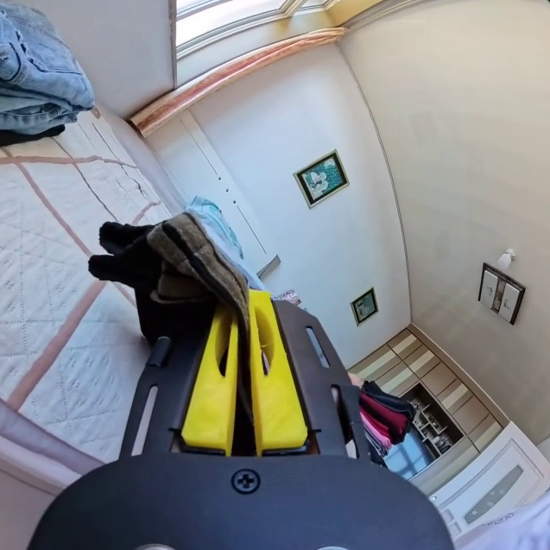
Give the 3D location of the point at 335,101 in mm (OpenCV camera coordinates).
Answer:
(1010, -2645, 3162)

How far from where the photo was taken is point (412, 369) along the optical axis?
17.215ft

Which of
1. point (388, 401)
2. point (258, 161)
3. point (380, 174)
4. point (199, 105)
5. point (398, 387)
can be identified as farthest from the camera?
point (398, 387)

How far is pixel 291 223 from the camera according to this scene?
3.76m

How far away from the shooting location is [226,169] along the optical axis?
121.69 inches

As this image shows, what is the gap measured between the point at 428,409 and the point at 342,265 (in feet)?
13.33

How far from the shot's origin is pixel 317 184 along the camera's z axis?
364.6 centimetres

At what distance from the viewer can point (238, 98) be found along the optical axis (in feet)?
9.00

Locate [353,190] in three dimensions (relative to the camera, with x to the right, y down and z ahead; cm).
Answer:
(134.7, -142.2, 389.8)

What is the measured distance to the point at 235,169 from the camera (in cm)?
314.0

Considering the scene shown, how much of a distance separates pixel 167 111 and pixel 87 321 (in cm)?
281.4

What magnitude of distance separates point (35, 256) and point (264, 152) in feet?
11.27

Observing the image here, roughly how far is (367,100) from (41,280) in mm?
4643

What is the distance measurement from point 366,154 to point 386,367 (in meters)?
4.85

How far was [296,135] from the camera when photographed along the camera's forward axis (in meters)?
3.22

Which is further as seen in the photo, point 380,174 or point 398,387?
point 398,387

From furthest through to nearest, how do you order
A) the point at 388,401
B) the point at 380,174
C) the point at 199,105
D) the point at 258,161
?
the point at 380,174
the point at 258,161
the point at 199,105
the point at 388,401

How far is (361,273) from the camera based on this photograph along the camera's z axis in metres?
4.67

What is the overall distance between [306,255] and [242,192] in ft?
4.89

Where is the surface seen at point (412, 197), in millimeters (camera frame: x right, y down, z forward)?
(2493, -1404, 3923)

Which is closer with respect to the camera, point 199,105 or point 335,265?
point 199,105

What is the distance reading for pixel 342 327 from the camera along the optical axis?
512.7 centimetres

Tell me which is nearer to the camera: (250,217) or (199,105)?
(199,105)
